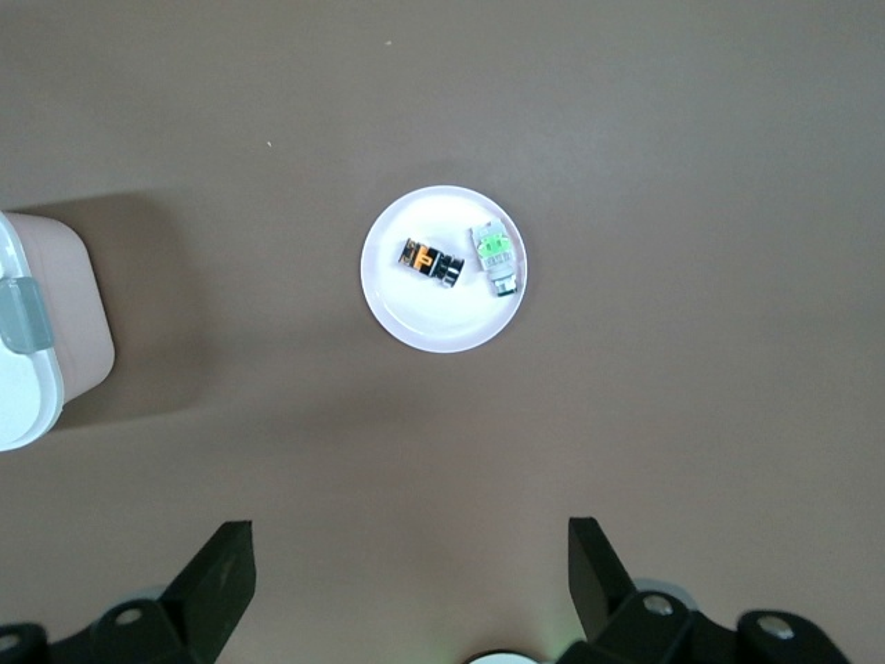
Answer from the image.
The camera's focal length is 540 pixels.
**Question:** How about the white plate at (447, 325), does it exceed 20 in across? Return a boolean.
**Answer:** False

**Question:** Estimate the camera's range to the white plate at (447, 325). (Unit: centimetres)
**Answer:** About 62 cm from the camera.

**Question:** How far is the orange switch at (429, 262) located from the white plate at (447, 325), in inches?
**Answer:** Close to 3 in.

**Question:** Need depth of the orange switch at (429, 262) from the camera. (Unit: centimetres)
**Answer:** I'd say 57 cm.

